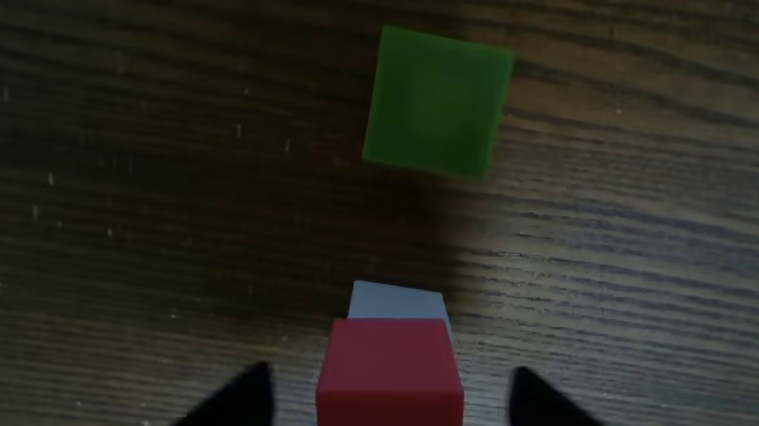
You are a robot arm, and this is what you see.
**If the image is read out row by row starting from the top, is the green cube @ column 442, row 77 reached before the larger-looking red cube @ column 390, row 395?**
yes

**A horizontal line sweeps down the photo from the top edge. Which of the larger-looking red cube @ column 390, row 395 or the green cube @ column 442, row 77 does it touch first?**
the green cube

